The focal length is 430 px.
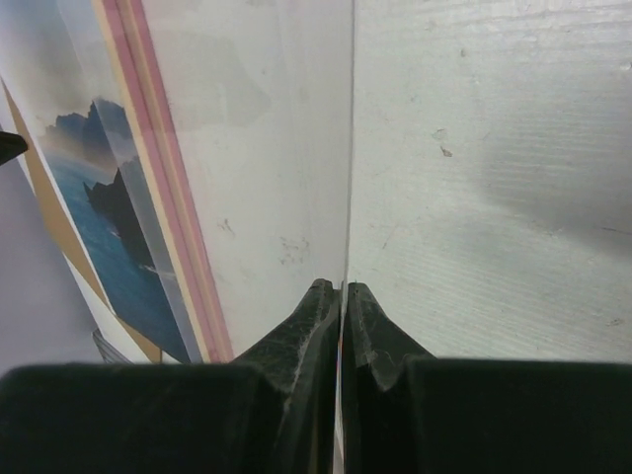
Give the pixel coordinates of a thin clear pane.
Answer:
(259, 148)

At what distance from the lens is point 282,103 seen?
21.6 centimetres

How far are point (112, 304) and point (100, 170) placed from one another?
27.2 centimetres

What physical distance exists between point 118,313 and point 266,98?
0.501 m

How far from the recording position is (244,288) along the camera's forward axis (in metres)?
0.334

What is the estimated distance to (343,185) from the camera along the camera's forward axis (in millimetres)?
212

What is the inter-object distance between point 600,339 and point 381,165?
111 millimetres

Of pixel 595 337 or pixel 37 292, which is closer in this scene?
pixel 595 337

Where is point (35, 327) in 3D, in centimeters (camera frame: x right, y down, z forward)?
(-47.8, 15.4, 76.3)

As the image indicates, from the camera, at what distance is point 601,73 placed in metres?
0.118

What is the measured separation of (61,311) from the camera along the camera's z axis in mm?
788

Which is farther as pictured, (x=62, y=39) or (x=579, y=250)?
(x=62, y=39)

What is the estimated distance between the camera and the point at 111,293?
1.972 feet

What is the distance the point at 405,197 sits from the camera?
0.616ft

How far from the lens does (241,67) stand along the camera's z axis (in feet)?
0.743

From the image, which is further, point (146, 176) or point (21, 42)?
point (21, 42)

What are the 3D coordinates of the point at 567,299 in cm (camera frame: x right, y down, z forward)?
(9.5, 2.4, 15.4)

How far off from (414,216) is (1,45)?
50.5 centimetres
